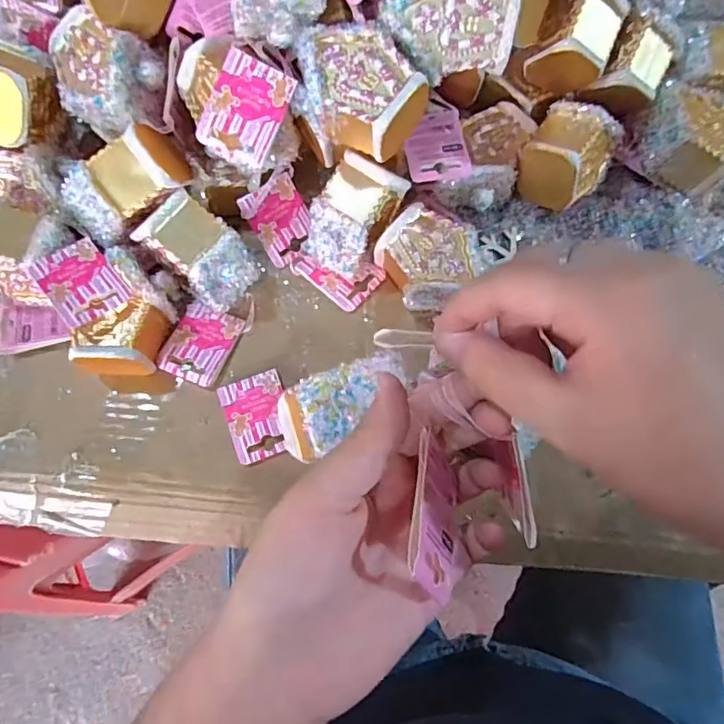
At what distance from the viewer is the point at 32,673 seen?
976 mm

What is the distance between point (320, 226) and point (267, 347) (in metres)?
0.098

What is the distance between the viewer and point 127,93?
0.364m

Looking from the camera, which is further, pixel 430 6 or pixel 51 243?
pixel 51 243

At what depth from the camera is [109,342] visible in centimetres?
36.9

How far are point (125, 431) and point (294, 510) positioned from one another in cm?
24.4

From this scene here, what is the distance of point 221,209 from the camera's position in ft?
1.423

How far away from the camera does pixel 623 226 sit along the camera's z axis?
1.460 ft

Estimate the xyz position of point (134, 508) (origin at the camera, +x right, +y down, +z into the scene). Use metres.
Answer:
(-0.161, 0.104, 0.383)

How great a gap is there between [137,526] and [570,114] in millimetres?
436

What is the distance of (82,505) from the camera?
0.386m

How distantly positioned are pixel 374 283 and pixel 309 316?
0.189 ft

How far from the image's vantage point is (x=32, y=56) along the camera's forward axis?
0.385 metres

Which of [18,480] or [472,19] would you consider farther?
[18,480]

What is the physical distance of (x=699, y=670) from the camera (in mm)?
484

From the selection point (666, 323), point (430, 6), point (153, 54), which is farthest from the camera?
point (153, 54)

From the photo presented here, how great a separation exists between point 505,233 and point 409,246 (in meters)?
0.099

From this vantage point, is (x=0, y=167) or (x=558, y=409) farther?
(x=0, y=167)

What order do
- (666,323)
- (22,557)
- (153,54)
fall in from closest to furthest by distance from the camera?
(666,323) → (153,54) → (22,557)

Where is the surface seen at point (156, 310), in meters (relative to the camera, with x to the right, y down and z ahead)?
(-0.145, -0.036, 0.382)

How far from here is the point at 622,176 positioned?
456 mm

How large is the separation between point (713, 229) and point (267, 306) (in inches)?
14.01

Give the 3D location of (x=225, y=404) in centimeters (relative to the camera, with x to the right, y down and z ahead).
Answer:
(-9.9, 3.1, 39.2)
